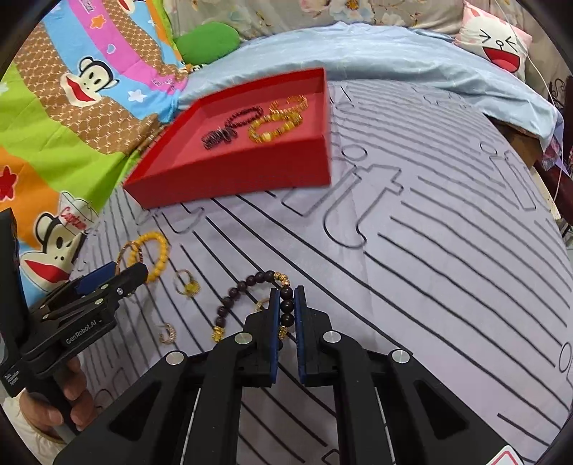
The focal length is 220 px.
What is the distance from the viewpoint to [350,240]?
0.156 metres

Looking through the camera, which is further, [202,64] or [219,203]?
[202,64]

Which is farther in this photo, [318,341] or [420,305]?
[420,305]

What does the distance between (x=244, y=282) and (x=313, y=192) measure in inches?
3.73

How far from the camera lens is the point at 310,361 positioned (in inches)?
2.58

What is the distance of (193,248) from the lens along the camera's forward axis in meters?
0.191

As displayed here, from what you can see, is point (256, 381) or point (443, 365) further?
point (443, 365)

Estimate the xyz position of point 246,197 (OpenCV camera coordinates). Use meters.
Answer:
(-0.039, -0.041, 0.206)

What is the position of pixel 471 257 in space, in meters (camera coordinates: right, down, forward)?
(0.133, 0.012, 0.119)

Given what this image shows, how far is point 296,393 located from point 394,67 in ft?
1.833

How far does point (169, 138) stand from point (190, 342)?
0.968 ft

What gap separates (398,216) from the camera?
0.505 feet

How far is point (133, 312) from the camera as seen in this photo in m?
0.172

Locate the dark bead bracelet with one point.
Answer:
[287, 304]

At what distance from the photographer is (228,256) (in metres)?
0.177

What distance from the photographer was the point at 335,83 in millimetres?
326

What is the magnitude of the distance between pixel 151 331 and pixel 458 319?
0.236 metres

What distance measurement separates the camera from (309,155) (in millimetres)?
160
